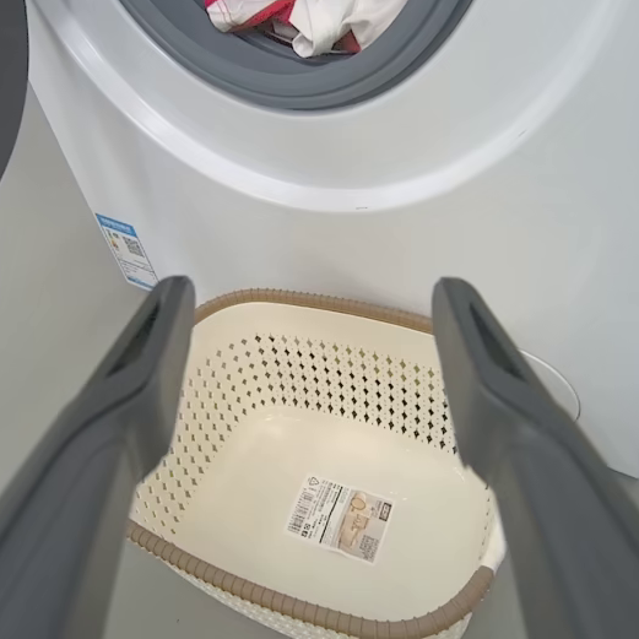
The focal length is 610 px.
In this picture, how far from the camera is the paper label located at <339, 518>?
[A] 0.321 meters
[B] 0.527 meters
[B]
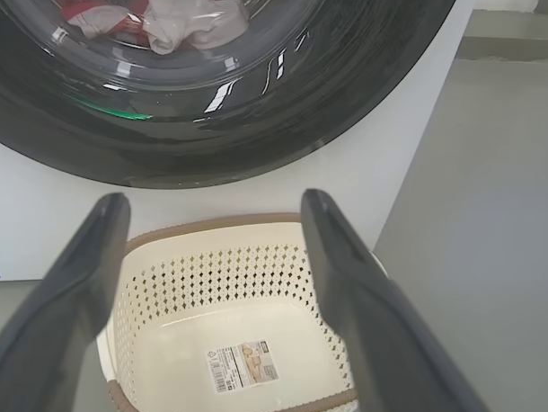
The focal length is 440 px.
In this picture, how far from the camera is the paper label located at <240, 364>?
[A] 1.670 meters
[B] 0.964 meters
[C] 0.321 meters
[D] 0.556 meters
[D]
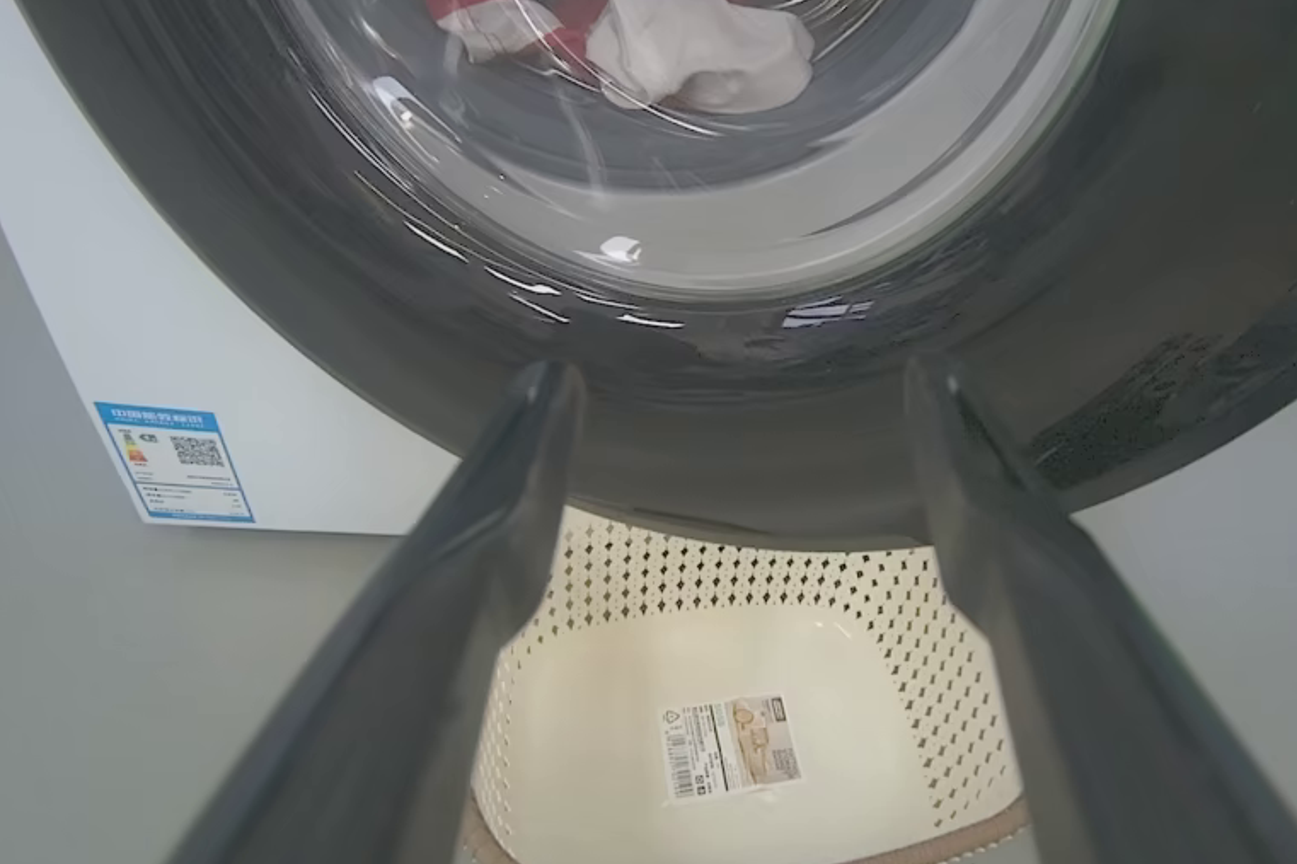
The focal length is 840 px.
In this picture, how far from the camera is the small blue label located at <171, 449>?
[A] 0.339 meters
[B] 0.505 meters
[B]
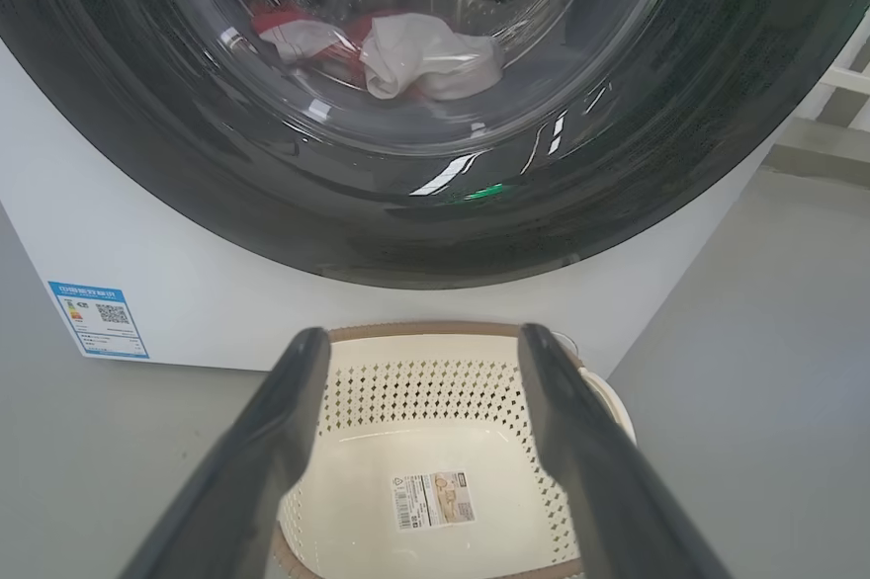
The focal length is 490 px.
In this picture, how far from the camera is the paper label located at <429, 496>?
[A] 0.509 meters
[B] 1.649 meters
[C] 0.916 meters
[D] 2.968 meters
[A]
